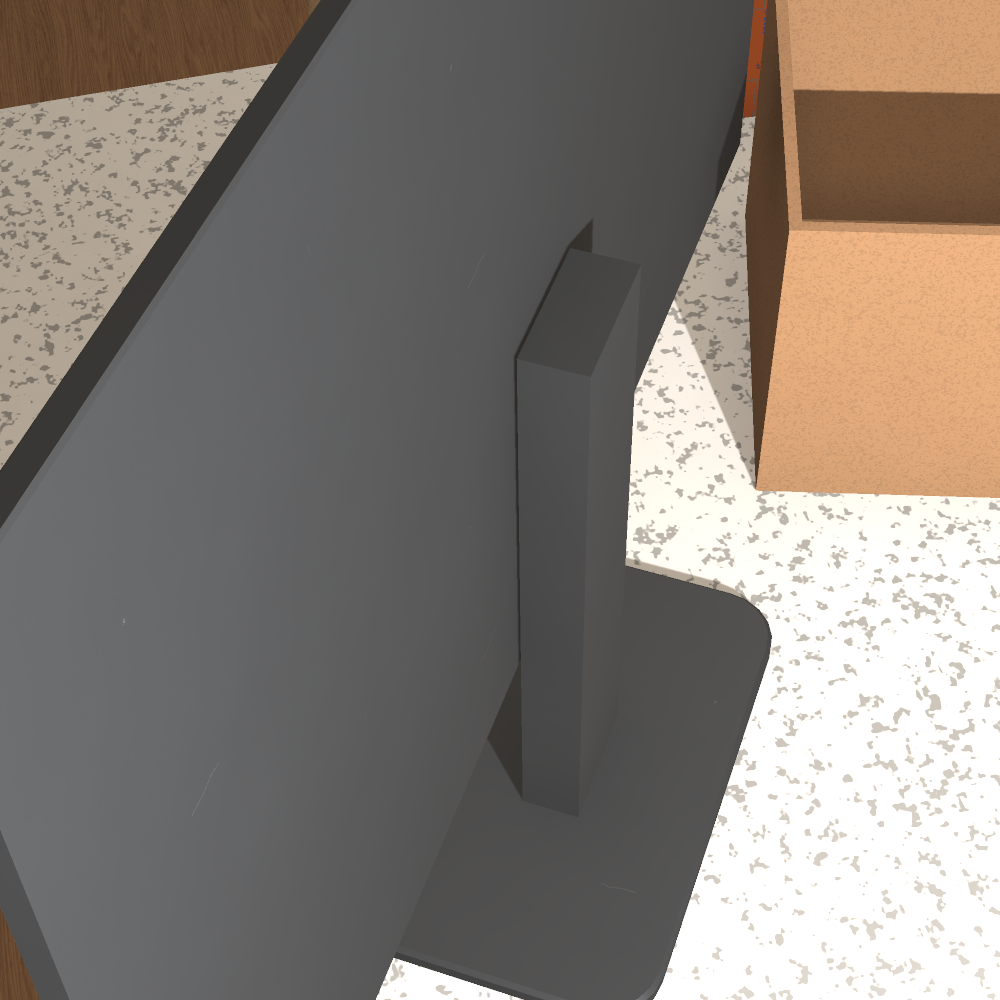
* **deeper of the monitor @ x=381, y=535 and the point at x=827, y=211:** the point at x=827, y=211
* **closest to lens, the point at x=325, y=965 or the point at x=710, y=318:** the point at x=325, y=965
* **est. distance the point at x=448, y=727 to the monitor @ x=381, y=535:** 0.153 m
* **the point at x=956, y=217 camera distance:** 1.078 m
* **closer to viewer the point at x=448, y=727 vs the point at x=851, y=49:** the point at x=448, y=727
* **camera range to the point at x=726, y=684:** 0.878 m
